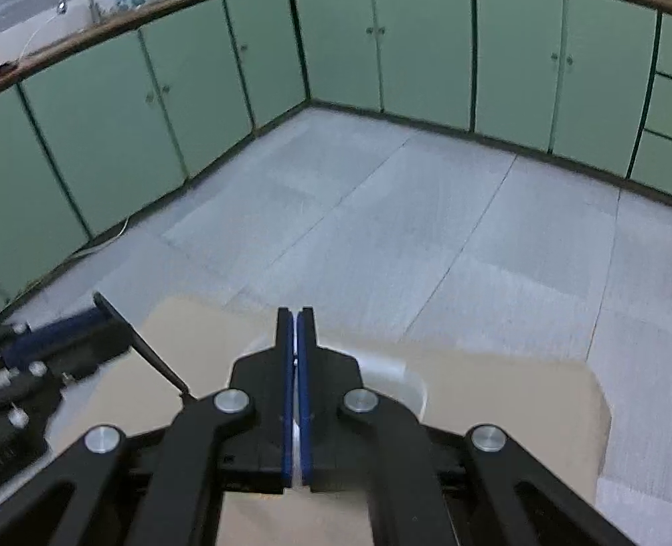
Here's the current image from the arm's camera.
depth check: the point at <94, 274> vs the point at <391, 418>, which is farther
point at <94, 274>
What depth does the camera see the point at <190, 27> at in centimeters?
136
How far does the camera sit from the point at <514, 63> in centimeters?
136
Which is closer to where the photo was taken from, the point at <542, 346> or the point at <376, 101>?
point at <542, 346>
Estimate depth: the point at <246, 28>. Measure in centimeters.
160
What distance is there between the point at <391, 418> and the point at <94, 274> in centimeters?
158
